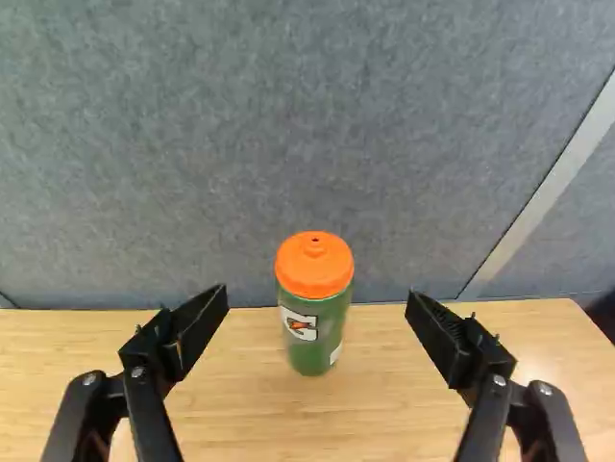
Which is farther from the spot the photo was taken from, the wooden table at (221, 414) or the green bottle at (316, 332)? -> The wooden table
Which one is closer to the lens, the point at (461, 400) or the point at (394, 59), in this image? -> The point at (394, 59)
depth of the point at (333, 337)
I need it in millimetres. -> 242 millimetres
Need the closer of the point at (159, 100) and the point at (405, 160) to the camera. -> The point at (159, 100)
Which is farther out, the point at (332, 238) or the point at (146, 411)? -> The point at (332, 238)
what is distance between the green bottle at (316, 332) and the point at (461, 400)
I need it in millimetres. -> 235 millimetres
The wooden table at (221, 414) from the point at (405, 160), distance (millimetres)? -> 371 millimetres
